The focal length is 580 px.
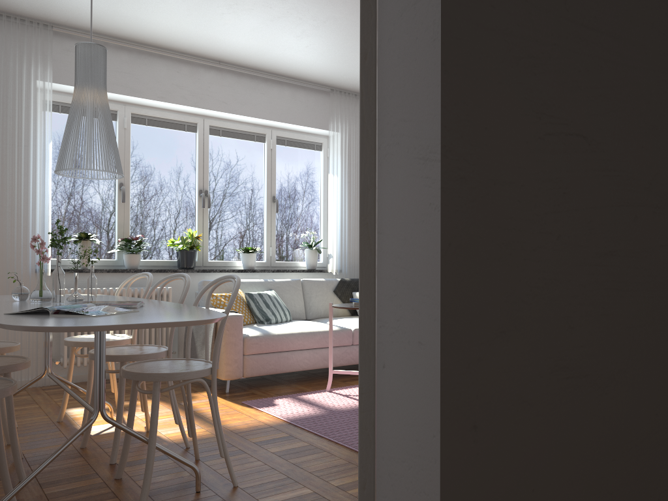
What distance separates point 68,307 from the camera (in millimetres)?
2233

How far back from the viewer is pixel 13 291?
2.99 meters

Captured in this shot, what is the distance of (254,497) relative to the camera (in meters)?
2.40

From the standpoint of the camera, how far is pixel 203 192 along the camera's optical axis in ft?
18.6

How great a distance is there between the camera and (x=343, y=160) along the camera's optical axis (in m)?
6.29

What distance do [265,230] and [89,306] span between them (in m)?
3.85

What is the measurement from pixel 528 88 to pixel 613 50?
20 cm

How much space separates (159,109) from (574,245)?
5.28m

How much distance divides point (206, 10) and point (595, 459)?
14.5ft

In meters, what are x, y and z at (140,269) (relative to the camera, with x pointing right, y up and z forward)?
(-1.69, -0.08, 5.06)

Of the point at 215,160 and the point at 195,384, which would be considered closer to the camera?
the point at 195,384

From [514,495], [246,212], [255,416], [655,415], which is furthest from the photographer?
[246,212]

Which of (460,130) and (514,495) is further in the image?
(514,495)

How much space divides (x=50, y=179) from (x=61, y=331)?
3290 millimetres

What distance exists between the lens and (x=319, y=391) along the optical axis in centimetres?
443

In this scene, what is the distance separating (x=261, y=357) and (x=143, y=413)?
3.37ft

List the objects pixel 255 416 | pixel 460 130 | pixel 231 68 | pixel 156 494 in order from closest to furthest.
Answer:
pixel 460 130 < pixel 156 494 < pixel 255 416 < pixel 231 68

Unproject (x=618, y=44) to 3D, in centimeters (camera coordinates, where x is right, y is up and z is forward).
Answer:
(39, 30, 79)

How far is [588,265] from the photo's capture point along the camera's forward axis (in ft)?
2.44

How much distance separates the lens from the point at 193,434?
2812 millimetres

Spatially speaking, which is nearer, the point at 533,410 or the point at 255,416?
the point at 533,410

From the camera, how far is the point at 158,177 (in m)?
5.45

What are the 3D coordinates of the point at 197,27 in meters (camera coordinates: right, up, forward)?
(-1.11, 1.90, 4.72)
